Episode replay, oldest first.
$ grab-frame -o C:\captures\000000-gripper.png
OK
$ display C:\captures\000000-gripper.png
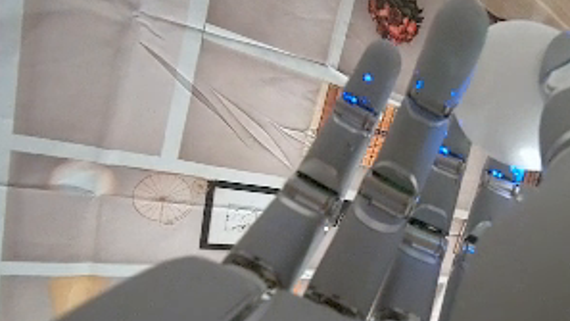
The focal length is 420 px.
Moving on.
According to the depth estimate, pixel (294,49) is 0.57 metres from the camera.
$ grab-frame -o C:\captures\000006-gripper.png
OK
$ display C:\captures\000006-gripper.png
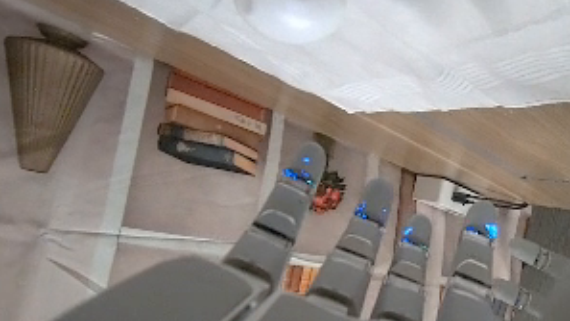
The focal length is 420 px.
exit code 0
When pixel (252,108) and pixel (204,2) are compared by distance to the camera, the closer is pixel (204,2).
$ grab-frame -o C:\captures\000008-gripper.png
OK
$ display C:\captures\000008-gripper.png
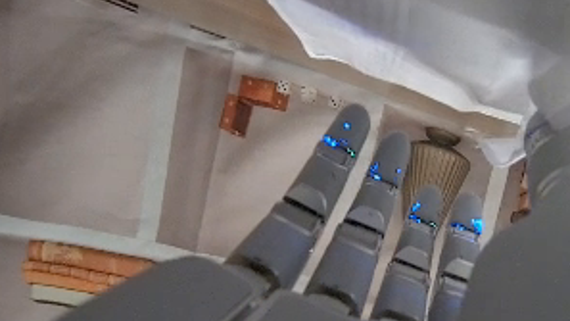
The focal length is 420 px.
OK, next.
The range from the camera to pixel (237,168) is 0.46 metres.
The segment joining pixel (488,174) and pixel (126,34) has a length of 0.37 metres.
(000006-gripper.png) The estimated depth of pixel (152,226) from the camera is 0.55 metres.
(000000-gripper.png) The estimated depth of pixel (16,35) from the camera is 0.49 metres.
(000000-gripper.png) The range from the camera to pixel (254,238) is 0.10 metres.
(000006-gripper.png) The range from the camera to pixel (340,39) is 0.32 metres.
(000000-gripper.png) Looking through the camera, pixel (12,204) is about 0.54 metres away.
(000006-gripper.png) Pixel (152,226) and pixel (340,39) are 0.34 metres apart.
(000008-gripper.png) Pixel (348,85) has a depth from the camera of 0.43 metres.
